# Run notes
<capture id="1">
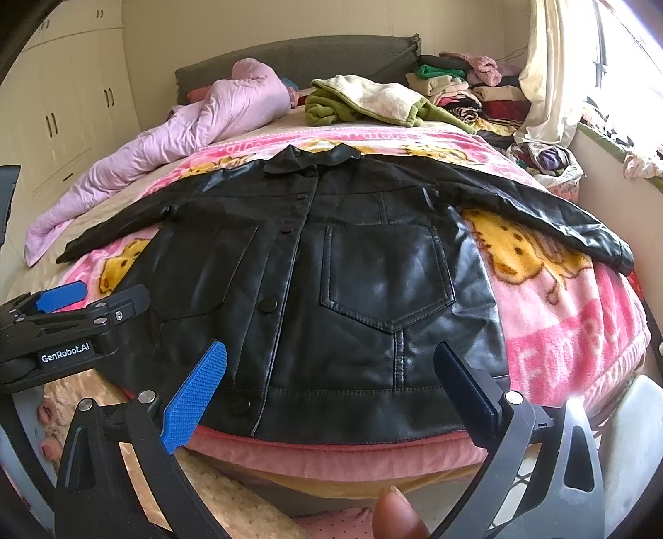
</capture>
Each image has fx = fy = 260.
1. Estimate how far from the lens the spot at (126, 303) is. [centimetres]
It's about 11 centimeters away.
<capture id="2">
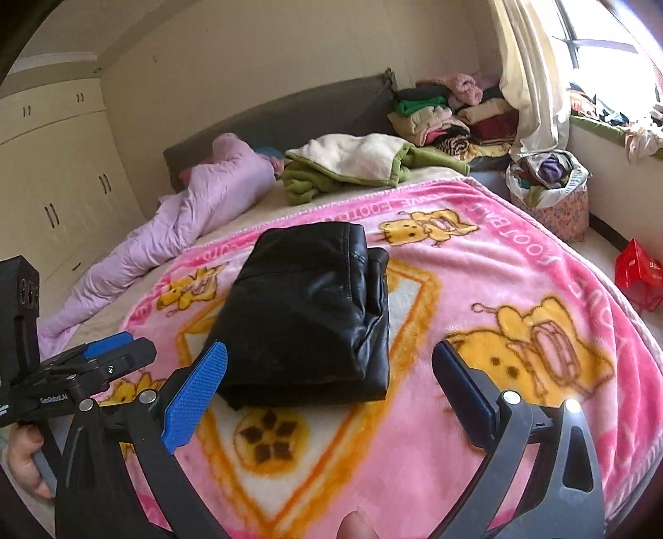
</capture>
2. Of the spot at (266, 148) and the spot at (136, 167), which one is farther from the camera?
The farther one is the spot at (136, 167).
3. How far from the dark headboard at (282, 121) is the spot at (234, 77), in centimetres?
Best guess: 72 centimeters.
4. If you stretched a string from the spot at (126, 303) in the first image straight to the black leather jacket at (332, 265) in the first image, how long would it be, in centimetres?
The distance is about 19 centimeters.
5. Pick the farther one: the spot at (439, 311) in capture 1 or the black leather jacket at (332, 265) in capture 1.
That's the black leather jacket at (332, 265) in capture 1.
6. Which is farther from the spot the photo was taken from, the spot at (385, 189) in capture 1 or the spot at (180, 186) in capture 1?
The spot at (180, 186) in capture 1 sits farther back.
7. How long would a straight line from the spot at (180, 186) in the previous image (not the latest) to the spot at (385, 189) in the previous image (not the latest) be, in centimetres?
I get 41 centimeters.
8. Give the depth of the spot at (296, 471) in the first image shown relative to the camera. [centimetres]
Close to 16 centimeters.
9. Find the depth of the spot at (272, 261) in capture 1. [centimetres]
Depth: 27 centimeters.
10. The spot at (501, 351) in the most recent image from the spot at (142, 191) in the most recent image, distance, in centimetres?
The distance is about 324 centimeters.
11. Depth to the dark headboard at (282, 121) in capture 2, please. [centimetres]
It's about 177 centimeters away.
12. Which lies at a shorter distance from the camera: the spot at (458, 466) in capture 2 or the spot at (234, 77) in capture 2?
The spot at (458, 466) in capture 2 is in front.
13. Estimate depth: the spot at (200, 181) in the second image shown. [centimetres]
The camera is 97 centimeters from the spot at (200, 181) in the second image shown.
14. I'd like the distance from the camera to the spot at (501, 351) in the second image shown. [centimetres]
The camera is 23 centimeters from the spot at (501, 351) in the second image shown.
